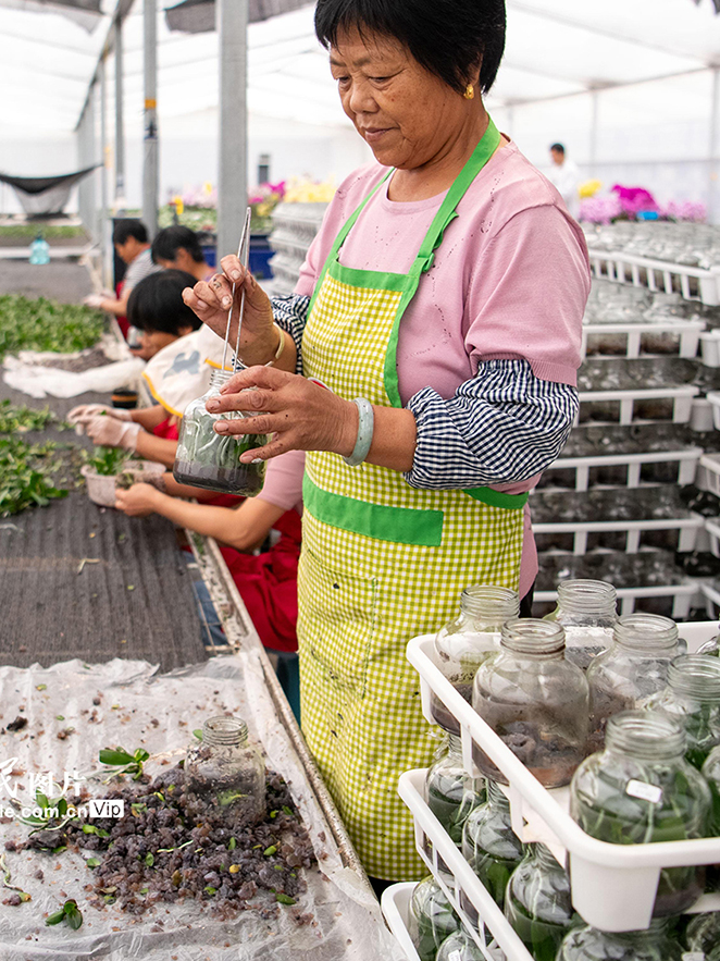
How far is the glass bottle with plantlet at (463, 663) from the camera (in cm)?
129.3
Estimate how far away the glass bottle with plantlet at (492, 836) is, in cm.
117.7
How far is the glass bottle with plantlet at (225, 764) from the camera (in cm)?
166.6
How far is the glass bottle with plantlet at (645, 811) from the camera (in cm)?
91.6
